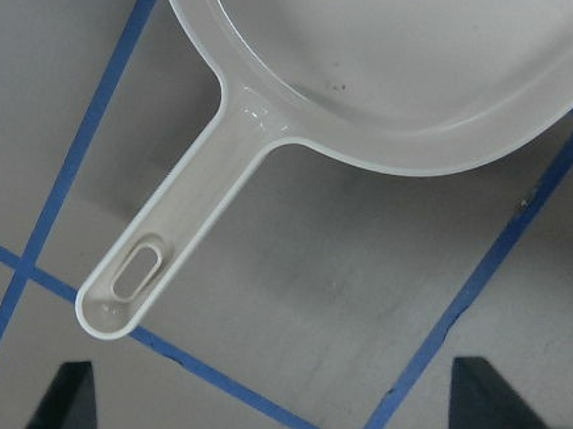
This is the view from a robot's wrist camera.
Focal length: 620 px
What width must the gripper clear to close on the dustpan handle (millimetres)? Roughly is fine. approx. 29 millimeters
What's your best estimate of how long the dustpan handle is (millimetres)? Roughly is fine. approx. 137 millimeters
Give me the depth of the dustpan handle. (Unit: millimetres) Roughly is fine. approx. 293 millimeters
